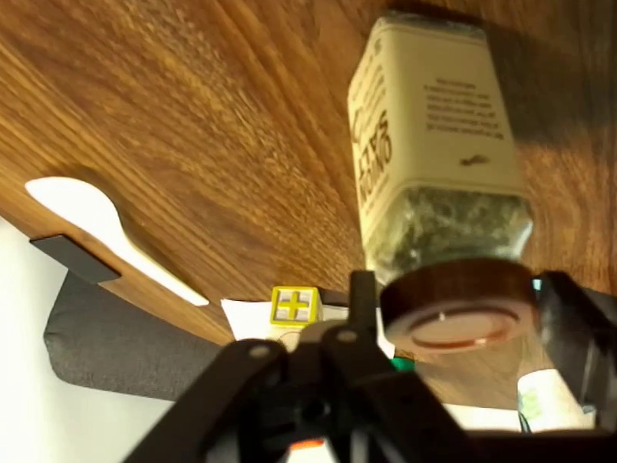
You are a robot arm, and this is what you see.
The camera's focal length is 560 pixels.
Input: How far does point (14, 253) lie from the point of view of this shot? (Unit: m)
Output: Roughly 1.505 m from the viewpoint.
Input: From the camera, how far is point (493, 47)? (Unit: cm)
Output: Maybe 20.7 cm.
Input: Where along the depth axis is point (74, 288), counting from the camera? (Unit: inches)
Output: 59.1 in.
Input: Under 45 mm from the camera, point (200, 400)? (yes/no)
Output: No.
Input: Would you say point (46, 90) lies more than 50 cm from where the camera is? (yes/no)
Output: No.
